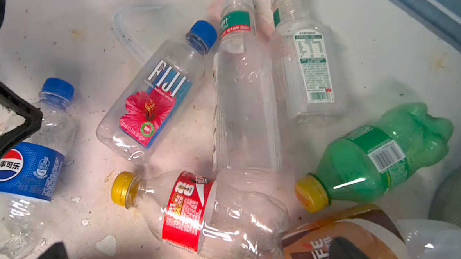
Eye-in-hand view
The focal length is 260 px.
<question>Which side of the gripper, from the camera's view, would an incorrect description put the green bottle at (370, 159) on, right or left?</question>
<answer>Left</answer>
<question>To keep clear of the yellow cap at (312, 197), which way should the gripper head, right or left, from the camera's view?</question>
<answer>Left</answer>
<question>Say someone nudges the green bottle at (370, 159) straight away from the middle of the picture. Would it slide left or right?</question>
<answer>Right</answer>
